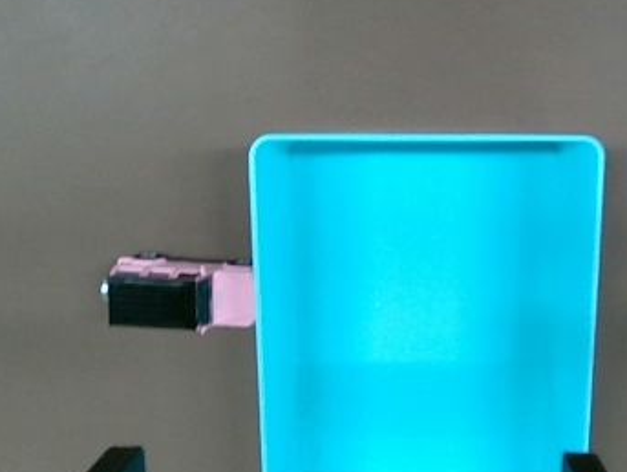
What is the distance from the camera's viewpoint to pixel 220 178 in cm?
58.1

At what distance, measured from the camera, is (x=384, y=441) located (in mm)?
603

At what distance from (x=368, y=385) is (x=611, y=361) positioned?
0.668 feet

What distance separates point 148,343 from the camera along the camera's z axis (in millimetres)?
619

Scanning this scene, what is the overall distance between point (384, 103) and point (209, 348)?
25.1 cm

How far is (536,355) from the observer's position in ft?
1.86

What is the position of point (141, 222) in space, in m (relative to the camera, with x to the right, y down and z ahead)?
(-0.138, -0.012, 0.598)

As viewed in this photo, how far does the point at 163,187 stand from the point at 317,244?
13.2 centimetres

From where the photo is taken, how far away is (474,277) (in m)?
0.56

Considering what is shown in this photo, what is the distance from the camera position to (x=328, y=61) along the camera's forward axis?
0.55 metres

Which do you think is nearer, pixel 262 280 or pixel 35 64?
pixel 262 280

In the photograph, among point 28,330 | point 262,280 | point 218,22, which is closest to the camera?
point 262,280

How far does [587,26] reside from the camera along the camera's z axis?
0.51 m

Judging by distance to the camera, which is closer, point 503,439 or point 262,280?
point 262,280

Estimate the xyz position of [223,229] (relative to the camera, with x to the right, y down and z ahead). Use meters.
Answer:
(-0.071, -0.006, 0.589)

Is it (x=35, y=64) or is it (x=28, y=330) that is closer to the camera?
(x=35, y=64)

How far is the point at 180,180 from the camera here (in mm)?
586

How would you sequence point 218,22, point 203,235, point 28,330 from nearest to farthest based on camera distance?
point 218,22 → point 203,235 → point 28,330

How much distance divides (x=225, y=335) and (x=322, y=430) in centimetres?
11.5

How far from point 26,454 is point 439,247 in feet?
1.33

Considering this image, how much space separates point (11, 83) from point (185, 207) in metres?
0.17

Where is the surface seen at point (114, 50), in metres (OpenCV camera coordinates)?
(-0.154, -0.146, 0.571)

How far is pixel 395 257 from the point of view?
0.57 metres
